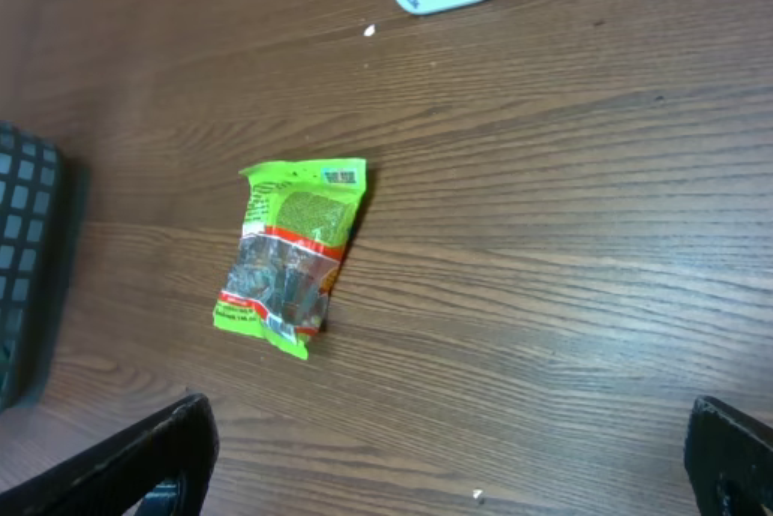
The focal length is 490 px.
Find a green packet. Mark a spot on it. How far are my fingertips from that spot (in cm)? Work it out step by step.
Where the fingertips would meet: at (446, 422), depth ≈ 9.5 cm
Green packet: at (304, 192), depth ≈ 42.9 cm
Ahead = object depth - fingertip depth = 42.9 - 9.5 = 33.4 cm
Right of the fingertips ≈ -12.6 cm
Down from the fingertips ≈ -8.0 cm
Total distance = √(ahead² + right² + down²) = √(33.4² + (-12.6)² + (-8.0)²) = 36.6 cm
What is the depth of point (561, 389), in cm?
32.6
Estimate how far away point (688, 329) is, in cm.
29.9
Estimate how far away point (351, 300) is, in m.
0.420
